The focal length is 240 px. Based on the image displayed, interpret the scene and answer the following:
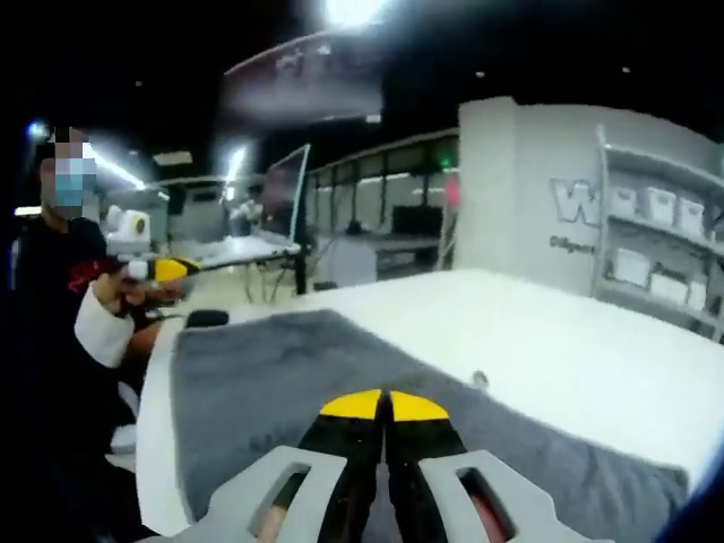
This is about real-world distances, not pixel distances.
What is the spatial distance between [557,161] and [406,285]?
2402mm

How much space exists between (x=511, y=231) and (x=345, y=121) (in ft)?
7.446

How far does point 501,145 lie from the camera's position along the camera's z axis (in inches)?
79.18

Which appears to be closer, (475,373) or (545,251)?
(475,373)

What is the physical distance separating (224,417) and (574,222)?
108.33 inches

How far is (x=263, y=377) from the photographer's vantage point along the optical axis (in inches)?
10.58

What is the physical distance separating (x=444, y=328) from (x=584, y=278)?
7.713 ft

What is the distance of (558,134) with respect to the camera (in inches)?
63.97

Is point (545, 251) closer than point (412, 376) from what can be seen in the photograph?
No

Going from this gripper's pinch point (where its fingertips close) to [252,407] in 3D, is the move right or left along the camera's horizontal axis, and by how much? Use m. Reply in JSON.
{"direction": "left", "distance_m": 0.147}

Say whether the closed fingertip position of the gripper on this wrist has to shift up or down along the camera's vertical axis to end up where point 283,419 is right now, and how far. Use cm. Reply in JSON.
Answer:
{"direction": "down", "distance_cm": 8.7}

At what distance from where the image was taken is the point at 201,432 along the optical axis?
15.8 centimetres

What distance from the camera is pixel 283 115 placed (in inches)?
18.93

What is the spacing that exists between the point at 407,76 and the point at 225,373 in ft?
10.749

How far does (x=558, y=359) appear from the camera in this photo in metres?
0.313

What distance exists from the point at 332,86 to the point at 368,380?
615mm

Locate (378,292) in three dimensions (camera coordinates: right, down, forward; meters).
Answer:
(0.005, 0.028, 0.653)

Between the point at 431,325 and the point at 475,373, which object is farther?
the point at 431,325

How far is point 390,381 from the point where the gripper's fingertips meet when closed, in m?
0.173

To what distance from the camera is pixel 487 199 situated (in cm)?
228.8

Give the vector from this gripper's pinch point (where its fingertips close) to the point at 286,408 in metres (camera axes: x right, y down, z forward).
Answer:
(-0.109, 0.082, 0.094)

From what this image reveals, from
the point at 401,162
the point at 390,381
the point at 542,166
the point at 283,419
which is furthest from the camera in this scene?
the point at 401,162

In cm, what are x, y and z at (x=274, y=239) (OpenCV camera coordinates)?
(-27.2, -11.4, 59.5)

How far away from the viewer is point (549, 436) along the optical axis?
0.167 metres

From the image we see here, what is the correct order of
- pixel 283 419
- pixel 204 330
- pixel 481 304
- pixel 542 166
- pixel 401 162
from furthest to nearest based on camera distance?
pixel 401 162 > pixel 542 166 > pixel 481 304 > pixel 204 330 > pixel 283 419

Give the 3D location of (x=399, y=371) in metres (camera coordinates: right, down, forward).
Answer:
(0.031, 0.121, 0.309)

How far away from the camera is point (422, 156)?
3504mm
